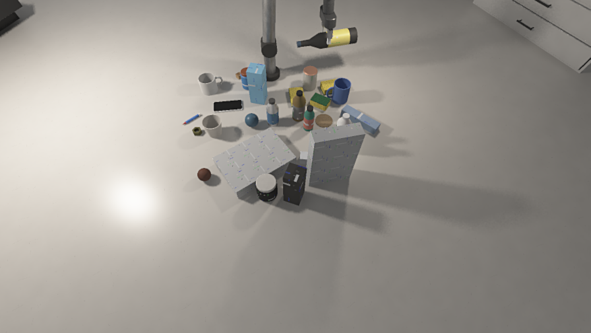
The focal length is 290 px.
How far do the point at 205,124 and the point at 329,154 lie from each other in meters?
0.627

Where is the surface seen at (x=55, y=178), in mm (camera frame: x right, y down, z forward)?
(-1022, 49, 1223)

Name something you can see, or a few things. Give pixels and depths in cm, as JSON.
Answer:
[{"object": "mug", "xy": [210, 86], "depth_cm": 146.4}, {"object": "can", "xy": [309, 78], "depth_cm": 146.7}, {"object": "box", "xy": [361, 117], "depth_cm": 139.5}]

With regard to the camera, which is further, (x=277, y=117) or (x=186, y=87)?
(x=186, y=87)

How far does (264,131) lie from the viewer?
1316 millimetres

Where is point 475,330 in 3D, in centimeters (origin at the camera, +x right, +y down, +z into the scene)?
(60.0, 54.3, 95.8)

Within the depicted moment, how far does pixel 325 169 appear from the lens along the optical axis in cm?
114.4

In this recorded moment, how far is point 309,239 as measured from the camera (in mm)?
1108

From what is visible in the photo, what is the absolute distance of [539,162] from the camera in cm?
133.1

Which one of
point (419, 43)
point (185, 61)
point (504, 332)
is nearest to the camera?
point (504, 332)

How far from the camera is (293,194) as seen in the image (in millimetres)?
1115

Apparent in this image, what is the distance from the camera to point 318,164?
1.097m

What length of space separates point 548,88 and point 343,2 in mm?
1353

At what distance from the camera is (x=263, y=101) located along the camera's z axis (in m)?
1.458

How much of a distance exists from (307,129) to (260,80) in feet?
1.037

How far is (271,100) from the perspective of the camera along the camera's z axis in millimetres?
1291

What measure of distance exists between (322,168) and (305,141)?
269 millimetres

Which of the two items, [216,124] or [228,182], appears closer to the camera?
[228,182]
